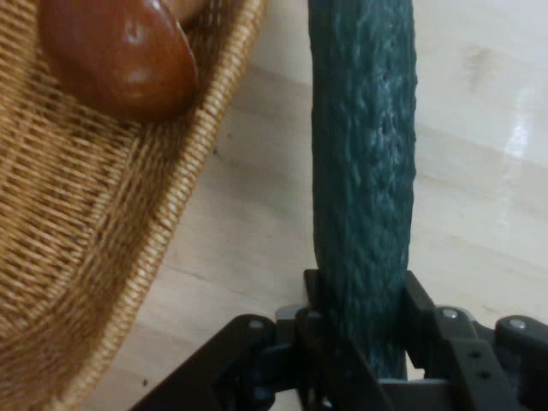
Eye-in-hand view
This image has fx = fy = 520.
Which one is closer to the lens, the cucumber at (364,170) or the basket at (103,256), in this image?
A) the cucumber
B) the basket
Answer:
A
Which lies at the greater depth: point (219,72) or point (239,376)?
A) point (219,72)
B) point (239,376)
Answer:
A
Camera distance of point (91,185)?
A) 1 inch
B) 10 inches
C) 2 inches
D) 5 inches
Answer:
B
